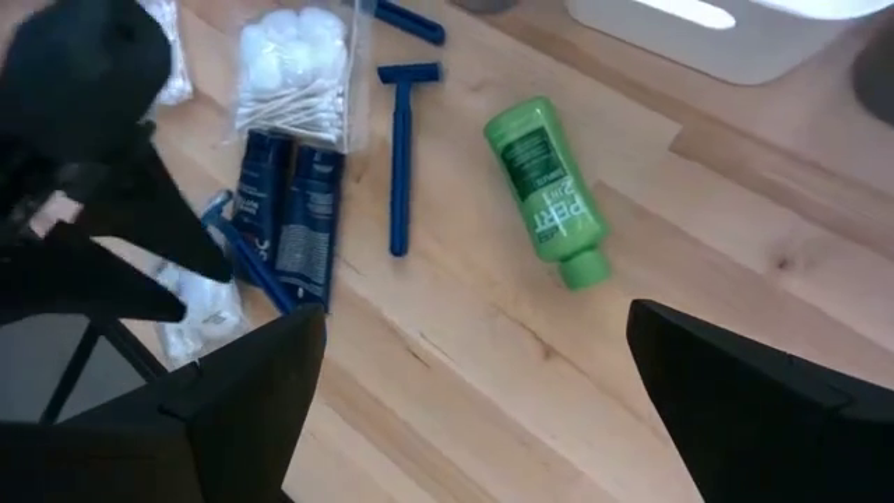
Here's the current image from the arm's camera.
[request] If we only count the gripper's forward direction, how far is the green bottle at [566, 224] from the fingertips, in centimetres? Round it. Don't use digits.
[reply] Twelve centimetres
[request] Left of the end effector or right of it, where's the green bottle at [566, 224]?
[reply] Right
